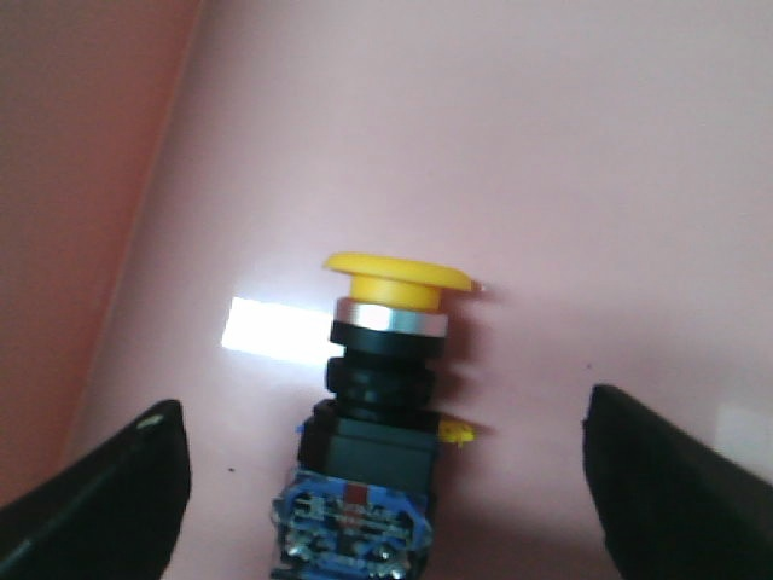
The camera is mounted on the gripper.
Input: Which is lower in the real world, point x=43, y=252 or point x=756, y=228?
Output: point x=756, y=228
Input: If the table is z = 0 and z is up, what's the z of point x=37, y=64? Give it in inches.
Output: 2.1 in
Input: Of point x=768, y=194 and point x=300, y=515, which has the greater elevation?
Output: point x=300, y=515
